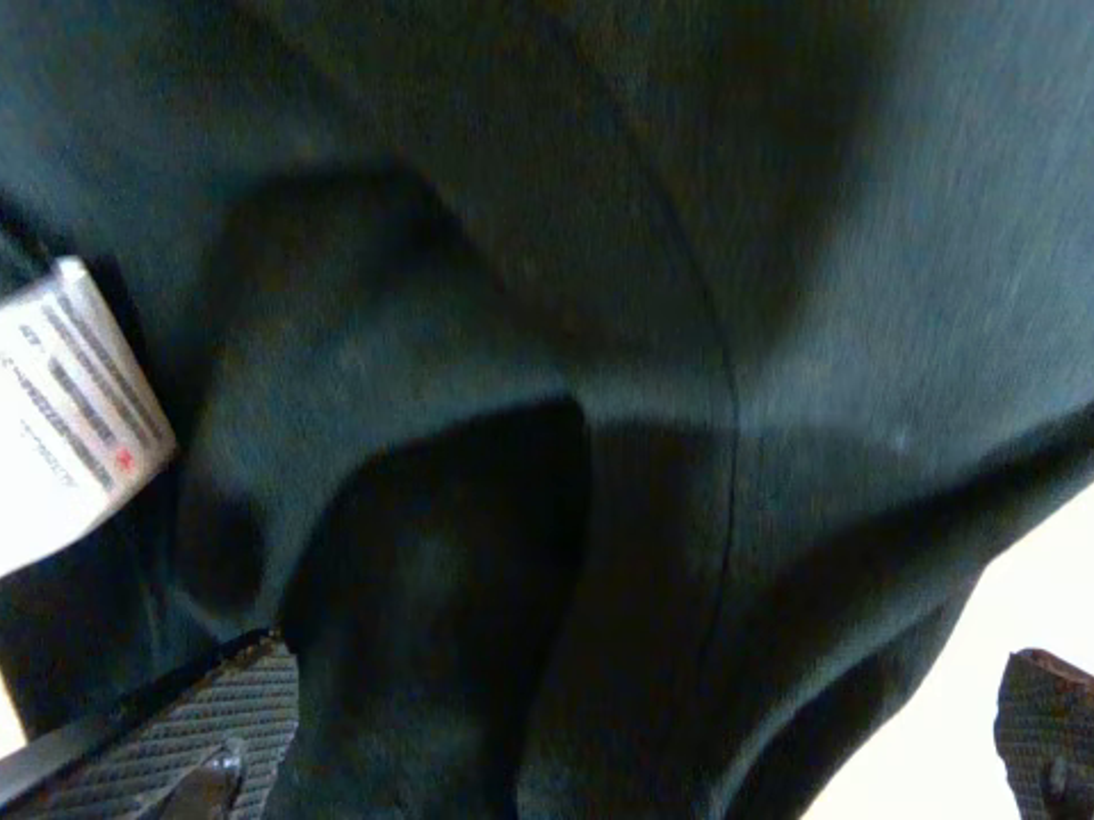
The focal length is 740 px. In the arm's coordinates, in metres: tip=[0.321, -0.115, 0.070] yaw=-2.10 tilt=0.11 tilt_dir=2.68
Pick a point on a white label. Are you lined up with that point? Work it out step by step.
White label: pixel (58, 422)
Spot straight below the gripper: (645, 603)
Error right in the image ≈ -0.071 m
Error up in the image ≈ 0.030 m
Image right, in the arm's axes = (cos(yaw), sin(yaw)) = (cos(-2.10), sin(-2.10)) = (-0.505, -0.863)
Image up, in the arm's axes = (-sin(yaw), cos(yaw)) = (0.863, -0.505)
Move = error right · image right + error up · image up = -0.071 · (-0.505, -0.863) + 0.030 · (0.863, -0.505) = (0.062, 0.046) m
Target = tip + move = (0.321, -0.115) + (0.062, 0.046) = (0.383, -0.069) m
Length of the move = √(0.062² + 0.046²) = 0.077 m
Lined up (within 0.02 m)? 0.077 ≥ 0.02, so no
